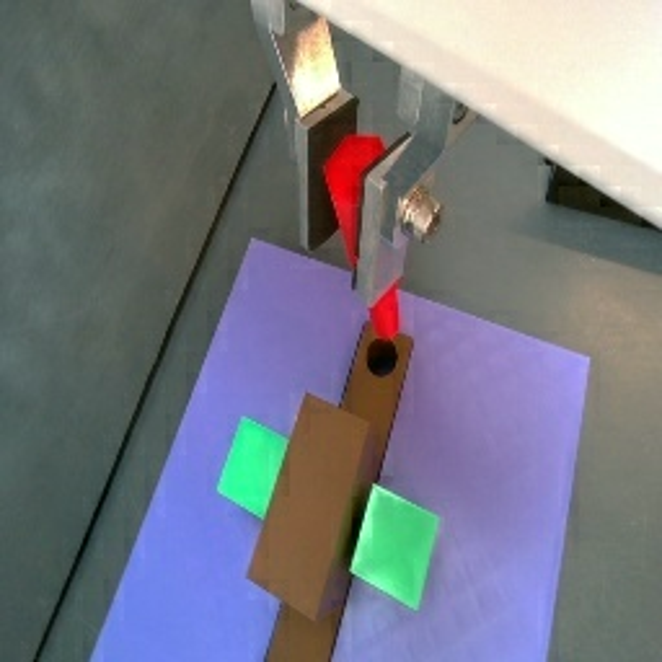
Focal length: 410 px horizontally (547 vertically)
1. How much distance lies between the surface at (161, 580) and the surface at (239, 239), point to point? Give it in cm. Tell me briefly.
Just about 22.2cm.
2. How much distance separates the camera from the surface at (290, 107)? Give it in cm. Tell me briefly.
Maybe 13.4cm.
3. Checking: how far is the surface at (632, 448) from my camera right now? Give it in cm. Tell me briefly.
26.2cm from the camera.
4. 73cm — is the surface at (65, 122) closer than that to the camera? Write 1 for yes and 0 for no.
1
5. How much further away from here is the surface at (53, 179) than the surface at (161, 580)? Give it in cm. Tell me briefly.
Just about 6.2cm.
